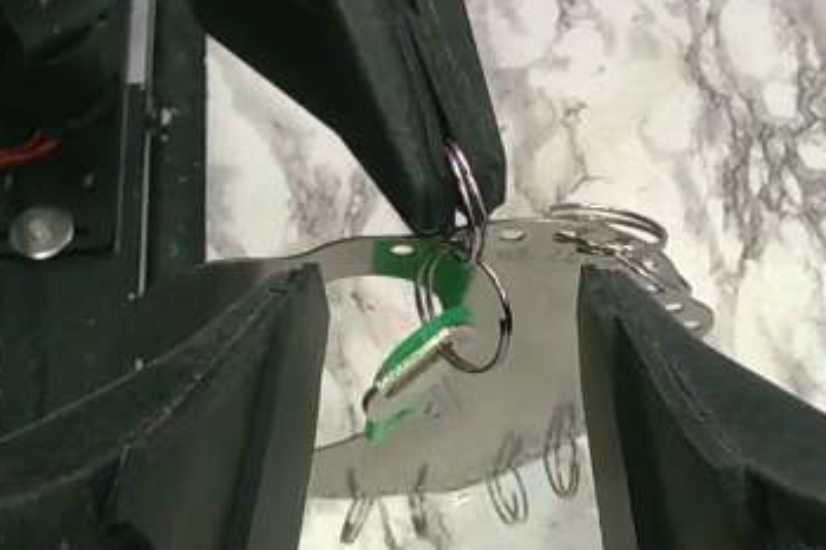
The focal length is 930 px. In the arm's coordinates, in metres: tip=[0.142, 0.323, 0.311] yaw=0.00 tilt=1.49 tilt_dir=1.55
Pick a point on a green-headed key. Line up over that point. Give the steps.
Green-headed key: pixel (423, 355)
Spot straight below the gripper: (439, 323)
Offset right in the picture ≈ -0.002 m
Offset up in the picture ≈ -0.003 m
Picture right, in the arm's axes = (cos(yaw), sin(yaw)) = (cos(0.00), sin(0.00)) = (1.000, 0.000)
Picture up, in the arm's axes = (-sin(yaw), cos(yaw)) = (0.000, 1.000)
Move = offset right * picture right + offset up * picture up = -0.002 * (1.000, 0.000) + (-0.003) * (0.000, 1.000) = (-0.002, -0.003) m
Target = tip + move = (0.142, 0.323) + (-0.002, -0.003) = (0.140, 0.320) m
Length of the move = sqrt((-0.002)^2 + (-0.003)^2) = 0.004 m
Lined up already (within 0.02 m)? 0.004 < 0.02, so yes
